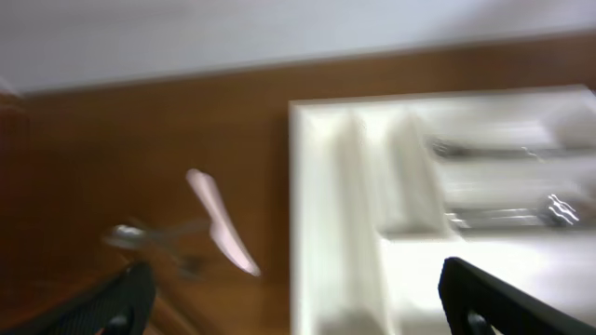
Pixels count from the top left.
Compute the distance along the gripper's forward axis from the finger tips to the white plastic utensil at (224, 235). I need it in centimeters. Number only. 24.6
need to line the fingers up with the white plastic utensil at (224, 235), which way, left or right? left
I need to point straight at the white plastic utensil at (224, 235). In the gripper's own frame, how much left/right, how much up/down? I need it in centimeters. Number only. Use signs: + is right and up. (-9.8, -18.2)
